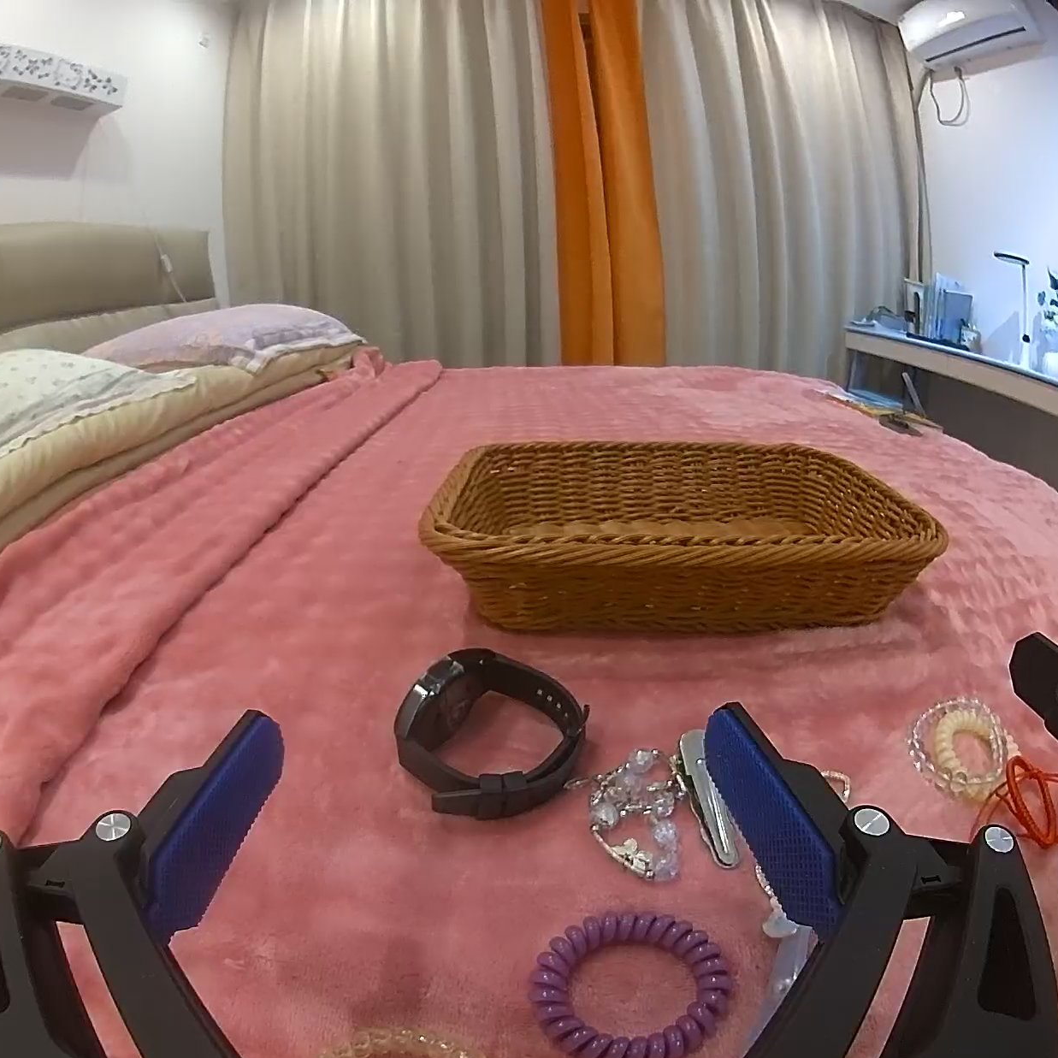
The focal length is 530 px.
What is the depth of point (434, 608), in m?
0.295
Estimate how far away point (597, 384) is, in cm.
104.5
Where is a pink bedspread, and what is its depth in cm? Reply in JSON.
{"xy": [261, 569], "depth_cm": 34.8}
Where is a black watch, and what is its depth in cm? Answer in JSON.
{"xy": [436, 704], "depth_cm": 18.5}
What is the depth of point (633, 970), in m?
0.113
